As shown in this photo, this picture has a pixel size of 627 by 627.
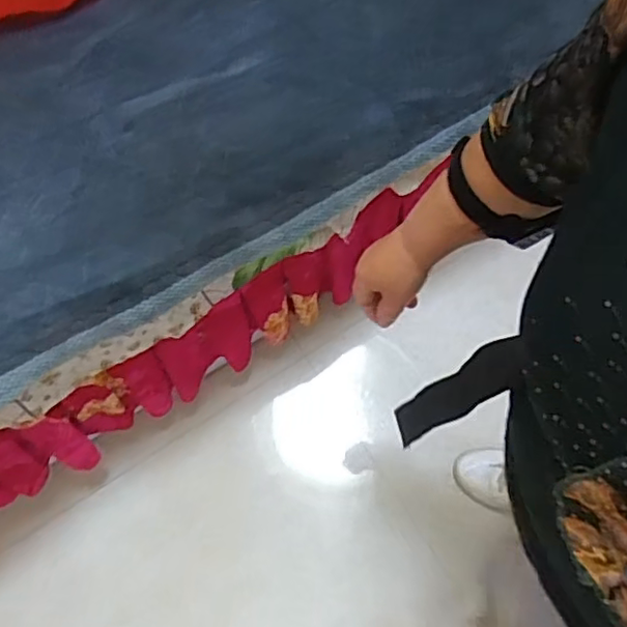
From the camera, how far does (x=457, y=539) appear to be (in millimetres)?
1107

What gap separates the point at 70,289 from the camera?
780 mm

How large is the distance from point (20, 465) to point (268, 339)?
45.5cm

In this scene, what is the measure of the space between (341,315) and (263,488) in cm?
33.6

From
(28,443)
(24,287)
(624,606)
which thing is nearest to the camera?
(624,606)

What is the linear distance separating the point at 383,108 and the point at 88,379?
22.54 inches

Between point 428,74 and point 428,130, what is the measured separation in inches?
3.31

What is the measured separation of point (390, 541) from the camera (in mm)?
1113

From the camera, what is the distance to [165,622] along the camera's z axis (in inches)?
43.43

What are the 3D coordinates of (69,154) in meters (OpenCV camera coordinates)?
(-0.329, -0.216, 0.820)

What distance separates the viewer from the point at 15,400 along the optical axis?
0.83 m

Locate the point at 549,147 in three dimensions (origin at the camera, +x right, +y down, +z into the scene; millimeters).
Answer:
(148, -106, 387)

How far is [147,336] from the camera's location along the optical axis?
91.3cm

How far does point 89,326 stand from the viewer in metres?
0.81

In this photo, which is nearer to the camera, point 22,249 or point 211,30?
point 22,249

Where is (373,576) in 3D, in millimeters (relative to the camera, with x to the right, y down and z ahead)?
(94, 408, 1099)

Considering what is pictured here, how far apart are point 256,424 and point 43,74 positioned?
0.70 meters

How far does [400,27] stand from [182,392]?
710 millimetres

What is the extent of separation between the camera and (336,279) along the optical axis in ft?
3.82

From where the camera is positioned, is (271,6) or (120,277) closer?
(120,277)

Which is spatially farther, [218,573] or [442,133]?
[218,573]

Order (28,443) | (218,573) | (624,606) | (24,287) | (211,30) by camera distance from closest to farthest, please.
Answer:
1. (624,606)
2. (24,287)
3. (211,30)
4. (28,443)
5. (218,573)

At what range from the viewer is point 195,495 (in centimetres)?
114.4
